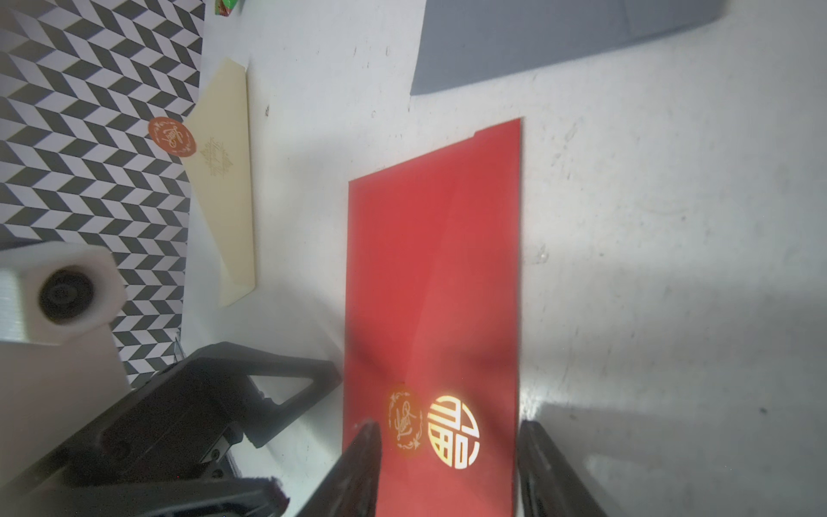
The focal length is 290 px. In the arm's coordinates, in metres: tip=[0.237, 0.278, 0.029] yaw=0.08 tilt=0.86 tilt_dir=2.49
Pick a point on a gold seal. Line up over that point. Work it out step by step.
Gold seal: pixel (455, 438)
Going straight down, the gripper lands at: (468, 414)
Gap right in the image ≈ -0.007 m
Gap up in the image ≈ -0.009 m
Image right, in the arm's axes = (cos(yaw), sin(yaw)) = (cos(0.08), sin(0.08)) = (0.997, 0.080)
Image up, in the arm's axes = (-sin(yaw), cos(yaw)) = (-0.080, 0.997)
Move = gap right × image right + gap up × image up = -0.007 × (0.997, 0.080) + (-0.009) × (-0.080, 0.997) = (-0.006, -0.010) m
Goal = tip + move = (0.237, 0.278) + (-0.006, -0.010) = (0.231, 0.268) m
Length of the move = √((-0.006)² + (-0.010)²) = 0.012 m
Already lined up (within 0.02 m)? 0.012 < 0.02, so yes
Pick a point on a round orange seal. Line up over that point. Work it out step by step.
Round orange seal: pixel (406, 422)
Going straight down, the gripper lands at: (468, 414)
Gap right in the image ≈ -0.034 m
Gap up in the image ≈ -0.012 m
Image right, in the arm's axes = (cos(yaw), sin(yaw)) = (cos(0.08), sin(0.08)) = (0.997, 0.080)
Image up, in the arm's axes = (-sin(yaw), cos(yaw)) = (-0.080, 0.997)
Move = gap right × image right + gap up × image up = -0.034 × (0.997, 0.080) + (-0.012) × (-0.080, 0.997) = (-0.033, -0.015) m
Goal = tip + move = (0.237, 0.278) + (-0.033, -0.015) = (0.204, 0.263) m
Length of the move = √((-0.033)² + (-0.015)²) = 0.036 m
Already lined up (within 0.02 m)? 0.036 ≥ 0.02, so no
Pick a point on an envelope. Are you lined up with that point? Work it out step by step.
Envelope: pixel (216, 167)
Going straight down, the gripper lands at: (468, 414)
Gap right in the image ≈ -0.241 m
Gap up in the image ≈ 0.144 m
Image right, in the arm's axes = (cos(yaw), sin(yaw)) = (cos(0.08), sin(0.08)) = (0.997, 0.080)
Image up, in the arm's axes = (-sin(yaw), cos(yaw)) = (-0.080, 0.997)
Move = gap right × image right + gap up × image up = -0.241 × (0.997, 0.080) + 0.144 × (-0.080, 0.997) = (-0.252, 0.124) m
Goal = tip + move = (0.237, 0.278) + (-0.252, 0.124) = (-0.015, 0.402) m
Length of the move = √((-0.252)² + 0.124²) = 0.281 m
Lined up (within 0.02 m)? 0.281 ≥ 0.02, so no
